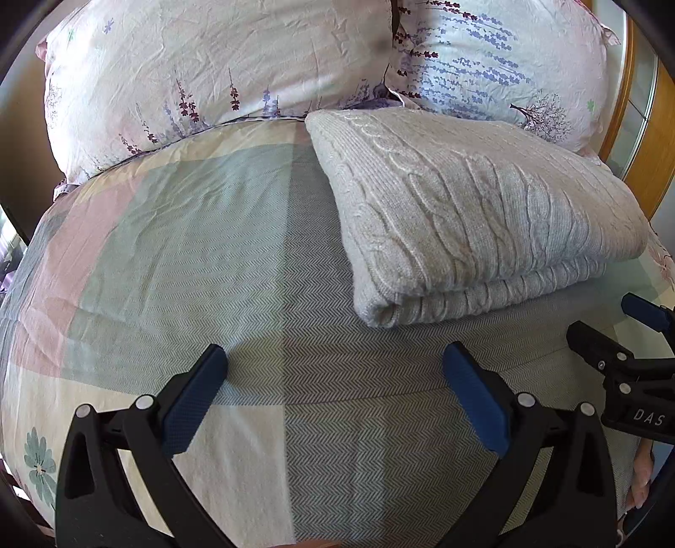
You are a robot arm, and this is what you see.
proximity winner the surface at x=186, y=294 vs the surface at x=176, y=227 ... the surface at x=186, y=294
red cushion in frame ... nope
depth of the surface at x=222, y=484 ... 2.7 inches
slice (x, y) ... no slice visible
